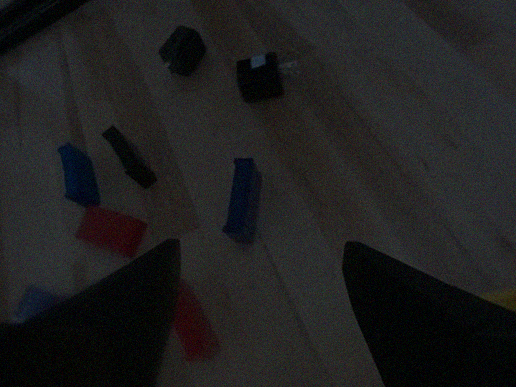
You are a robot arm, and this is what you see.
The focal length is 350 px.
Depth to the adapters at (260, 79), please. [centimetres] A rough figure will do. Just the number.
31
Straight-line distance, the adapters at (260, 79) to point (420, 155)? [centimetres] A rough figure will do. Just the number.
15
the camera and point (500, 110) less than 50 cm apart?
yes
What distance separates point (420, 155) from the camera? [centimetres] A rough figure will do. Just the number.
28
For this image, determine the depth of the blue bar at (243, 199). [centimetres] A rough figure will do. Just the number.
27
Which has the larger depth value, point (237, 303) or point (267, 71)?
point (267, 71)
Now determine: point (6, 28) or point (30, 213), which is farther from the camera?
point (6, 28)
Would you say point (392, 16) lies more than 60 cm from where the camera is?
no
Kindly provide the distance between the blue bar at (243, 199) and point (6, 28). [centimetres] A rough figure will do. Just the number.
49
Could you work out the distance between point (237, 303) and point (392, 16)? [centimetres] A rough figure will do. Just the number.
30
